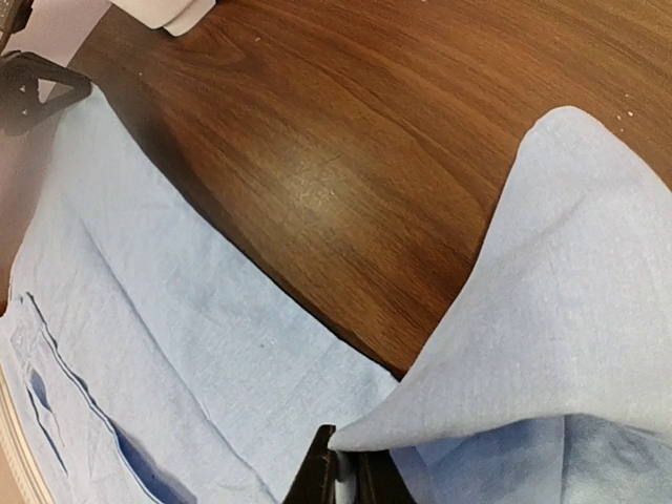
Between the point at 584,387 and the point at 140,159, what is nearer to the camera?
the point at 584,387

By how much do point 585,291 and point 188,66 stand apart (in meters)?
0.31

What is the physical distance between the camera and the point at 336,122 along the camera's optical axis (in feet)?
0.62

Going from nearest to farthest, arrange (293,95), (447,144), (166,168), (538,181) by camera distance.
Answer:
(538,181) → (447,144) → (293,95) → (166,168)

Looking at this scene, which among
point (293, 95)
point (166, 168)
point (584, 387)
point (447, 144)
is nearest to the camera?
point (584, 387)

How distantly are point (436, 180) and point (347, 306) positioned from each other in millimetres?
74

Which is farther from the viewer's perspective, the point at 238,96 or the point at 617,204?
the point at 238,96

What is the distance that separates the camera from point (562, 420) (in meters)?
0.12

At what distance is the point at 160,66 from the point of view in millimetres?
270

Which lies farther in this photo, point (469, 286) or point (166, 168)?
point (166, 168)

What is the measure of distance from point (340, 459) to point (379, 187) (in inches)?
5.11

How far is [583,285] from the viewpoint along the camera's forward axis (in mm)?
124

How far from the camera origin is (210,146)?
0.22m

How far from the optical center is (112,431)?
20.2 cm

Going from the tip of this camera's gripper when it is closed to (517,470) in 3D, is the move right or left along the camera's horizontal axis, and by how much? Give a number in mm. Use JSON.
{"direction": "right", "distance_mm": 74}

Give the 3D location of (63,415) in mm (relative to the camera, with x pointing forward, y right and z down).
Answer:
(226, -248, 148)

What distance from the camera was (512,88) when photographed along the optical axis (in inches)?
6.27

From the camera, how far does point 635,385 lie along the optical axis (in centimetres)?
10.3

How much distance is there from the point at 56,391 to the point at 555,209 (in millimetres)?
398

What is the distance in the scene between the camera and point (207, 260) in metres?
0.20

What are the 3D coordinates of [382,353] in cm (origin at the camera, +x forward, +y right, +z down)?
(15.8, 1.9, 4.7)

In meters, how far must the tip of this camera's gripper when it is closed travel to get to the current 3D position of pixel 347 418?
0.07

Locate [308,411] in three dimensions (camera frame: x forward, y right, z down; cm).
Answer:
(16.1, -1.6, 7.8)

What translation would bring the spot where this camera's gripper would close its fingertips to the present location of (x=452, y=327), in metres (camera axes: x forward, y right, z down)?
(0.050, 0.045, -0.022)

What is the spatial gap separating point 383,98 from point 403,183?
53mm

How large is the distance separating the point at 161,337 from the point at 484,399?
18.6 centimetres

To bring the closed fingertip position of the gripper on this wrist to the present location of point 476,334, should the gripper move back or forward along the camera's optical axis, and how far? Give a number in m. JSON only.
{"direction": "forward", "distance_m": 0.040}
